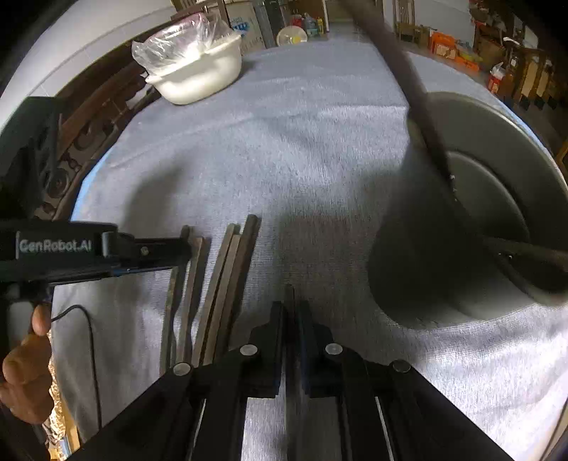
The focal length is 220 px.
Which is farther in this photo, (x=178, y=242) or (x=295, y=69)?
(x=295, y=69)

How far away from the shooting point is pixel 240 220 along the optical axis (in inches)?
6.19

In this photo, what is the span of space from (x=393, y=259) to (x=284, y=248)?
0.251 ft

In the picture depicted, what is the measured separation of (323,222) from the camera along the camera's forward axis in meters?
0.145

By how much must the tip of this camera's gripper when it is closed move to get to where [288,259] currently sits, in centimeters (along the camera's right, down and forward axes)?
(0.0, -3.1, 1.0)

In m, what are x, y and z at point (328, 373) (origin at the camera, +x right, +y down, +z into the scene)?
(0.016, 0.046, 0.070)

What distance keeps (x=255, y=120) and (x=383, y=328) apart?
23.4 centimetres

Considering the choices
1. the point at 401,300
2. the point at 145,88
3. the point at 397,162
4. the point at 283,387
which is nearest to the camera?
the point at 401,300

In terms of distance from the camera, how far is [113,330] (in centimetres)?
13.8

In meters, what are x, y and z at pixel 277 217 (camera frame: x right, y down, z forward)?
(-0.006, -0.023, 0.153)

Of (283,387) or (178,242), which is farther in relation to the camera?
(178,242)

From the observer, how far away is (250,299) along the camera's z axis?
13.2 centimetres

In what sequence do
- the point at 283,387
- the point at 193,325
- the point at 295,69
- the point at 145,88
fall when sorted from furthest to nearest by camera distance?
1. the point at 145,88
2. the point at 295,69
3. the point at 193,325
4. the point at 283,387

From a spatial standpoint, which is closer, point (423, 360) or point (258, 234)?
point (423, 360)

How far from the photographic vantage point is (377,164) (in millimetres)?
157

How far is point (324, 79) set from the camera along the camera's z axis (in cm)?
23.6

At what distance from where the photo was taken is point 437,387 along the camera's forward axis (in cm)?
8.8

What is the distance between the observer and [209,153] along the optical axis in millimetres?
200

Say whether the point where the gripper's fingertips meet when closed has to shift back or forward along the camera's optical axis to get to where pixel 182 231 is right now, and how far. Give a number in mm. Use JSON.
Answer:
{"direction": "forward", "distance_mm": 32}

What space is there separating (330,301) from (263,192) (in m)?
0.095

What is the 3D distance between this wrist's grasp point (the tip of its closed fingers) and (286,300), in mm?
8

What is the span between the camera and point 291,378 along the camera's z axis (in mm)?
109

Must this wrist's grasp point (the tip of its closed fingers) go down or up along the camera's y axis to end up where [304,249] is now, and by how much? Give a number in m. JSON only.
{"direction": "up", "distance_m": 0.037}

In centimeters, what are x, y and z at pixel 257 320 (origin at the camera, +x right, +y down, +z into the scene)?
(-1.8, 4.2, 12.6)

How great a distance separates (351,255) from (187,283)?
112mm

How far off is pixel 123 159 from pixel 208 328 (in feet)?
1.022

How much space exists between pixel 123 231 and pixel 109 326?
10.0 cm
